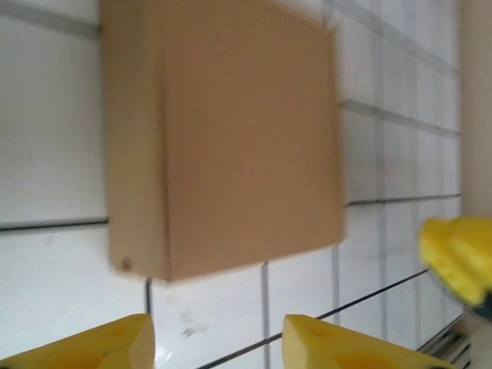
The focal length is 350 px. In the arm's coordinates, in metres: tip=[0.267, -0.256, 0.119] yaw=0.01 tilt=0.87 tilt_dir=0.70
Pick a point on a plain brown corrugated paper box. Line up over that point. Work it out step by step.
Plain brown corrugated paper box: pixel (226, 179)
Spot straight below the gripper: (71, 279)
Offset right in the picture ≈ 0.055 m
Offset up in the picture ≈ 0.049 m
Picture right, in the arm's axes = (cos(yaw), sin(yaw)) = (cos(0.01), sin(0.01)) = (1.000, 0.010)
Picture up, in the arm's axes = (-sin(yaw), cos(yaw)) = (-0.010, 1.000)
Move = offset right × picture right + offset up × picture up = 0.055 × (1.000, 0.010) + 0.049 × (-0.010, 1.000) = (0.055, 0.050) m
New position = tip + move = (0.267, -0.256) + (0.055, 0.050) = (0.322, -0.206) m
Distance to move = √(0.055² + 0.050²) = 0.074 m
Lined up to begin with (within 0.02 m)? 0.074 ≥ 0.02, so no
